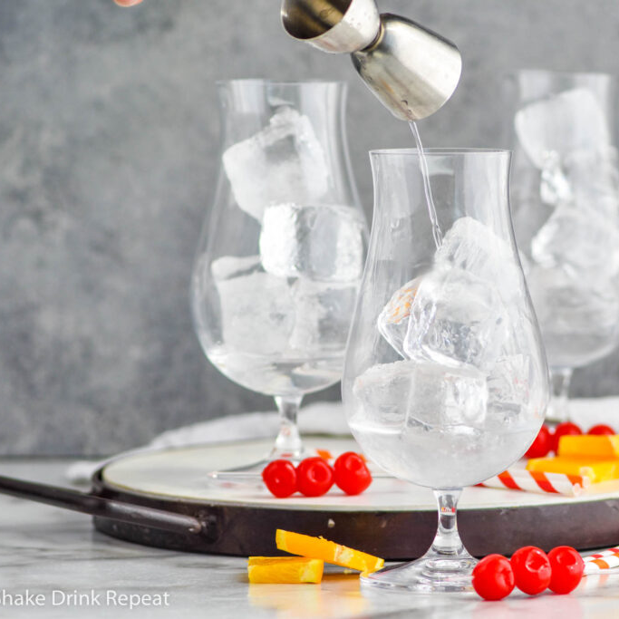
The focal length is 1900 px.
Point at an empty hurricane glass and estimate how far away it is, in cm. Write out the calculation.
Position in the image: (442, 345)
Edge pixels: (439, 590), (446, 152)
Apparent span = √((446 − 439)² + (590 − 152)²) = 438 px
Physical span ≈ 19.4 cm
Depth = focal length × physical span / apparent span = 1900 × 19.4 / 438 = 84.2 cm
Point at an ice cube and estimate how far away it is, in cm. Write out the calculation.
Position in the image: (420, 396)
Edge pixels: (353, 395), (486, 397)
Apparent span = √((486 − 353)² + (397 − 395)²) = 133 px
Physical span ≈ 5.8 cm
Depth = focal length × physical span / apparent span = 1900 × 5.8 / 133 = 82.9 cm
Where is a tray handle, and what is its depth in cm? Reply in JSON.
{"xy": [99, 507], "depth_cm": 94.7}
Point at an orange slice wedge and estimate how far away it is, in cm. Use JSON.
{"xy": [583, 468], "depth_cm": 99.3}
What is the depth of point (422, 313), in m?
0.834
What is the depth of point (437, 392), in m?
0.827
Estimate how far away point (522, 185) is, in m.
1.144
